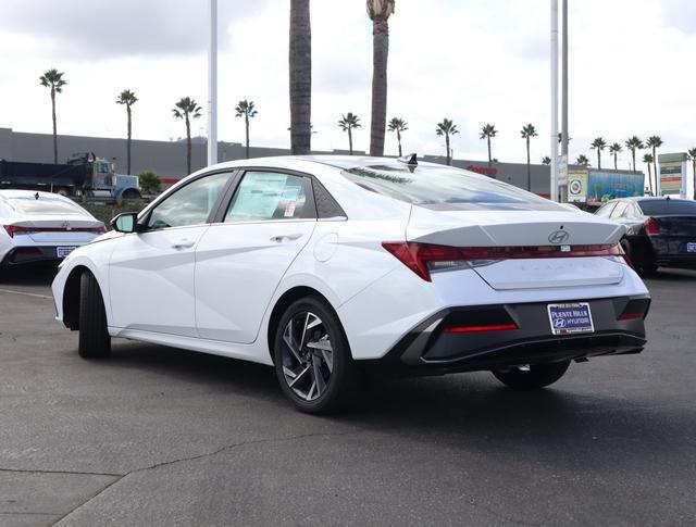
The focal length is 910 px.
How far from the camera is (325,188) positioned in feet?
18.5

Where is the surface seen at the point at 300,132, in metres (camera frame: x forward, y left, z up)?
(16.89, 0.88, 2.44)

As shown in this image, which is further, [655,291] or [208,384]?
[655,291]

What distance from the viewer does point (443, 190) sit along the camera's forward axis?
558 centimetres

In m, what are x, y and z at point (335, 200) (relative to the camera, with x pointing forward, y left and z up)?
(5.53, 0.08, 0.38)

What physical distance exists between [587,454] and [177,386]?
302 centimetres

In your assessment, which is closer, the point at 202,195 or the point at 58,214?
the point at 202,195

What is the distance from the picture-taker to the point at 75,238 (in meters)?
14.0

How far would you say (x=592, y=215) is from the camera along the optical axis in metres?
5.45

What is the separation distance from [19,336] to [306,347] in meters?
4.44

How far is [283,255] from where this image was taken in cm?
559

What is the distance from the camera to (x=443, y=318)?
15.3 feet

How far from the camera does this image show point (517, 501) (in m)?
3.90

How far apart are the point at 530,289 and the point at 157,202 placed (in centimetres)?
331

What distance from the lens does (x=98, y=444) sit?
4.79 meters

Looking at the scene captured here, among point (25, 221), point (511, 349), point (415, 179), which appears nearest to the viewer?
point (511, 349)

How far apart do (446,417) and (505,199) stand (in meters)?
1.37

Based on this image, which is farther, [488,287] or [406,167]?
[406,167]

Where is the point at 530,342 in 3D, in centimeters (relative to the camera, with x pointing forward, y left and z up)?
(483, -96, -42)

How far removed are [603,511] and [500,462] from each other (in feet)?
2.56

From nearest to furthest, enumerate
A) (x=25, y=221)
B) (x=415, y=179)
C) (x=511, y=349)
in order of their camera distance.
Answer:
1. (x=511, y=349)
2. (x=415, y=179)
3. (x=25, y=221)

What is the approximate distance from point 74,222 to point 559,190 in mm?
19839

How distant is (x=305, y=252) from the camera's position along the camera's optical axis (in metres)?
5.45
